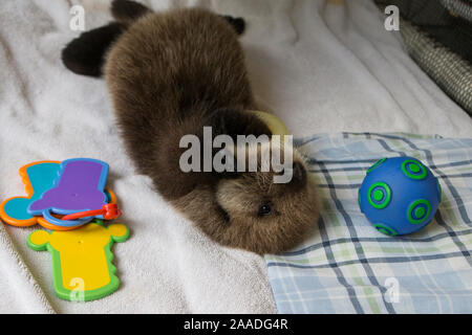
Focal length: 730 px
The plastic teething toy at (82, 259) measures 106 millimetres across.
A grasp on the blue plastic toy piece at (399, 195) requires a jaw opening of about 89 millimetres.
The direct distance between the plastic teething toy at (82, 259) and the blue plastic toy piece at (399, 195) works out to 344 millimetres.
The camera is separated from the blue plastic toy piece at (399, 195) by 778 millimetres.
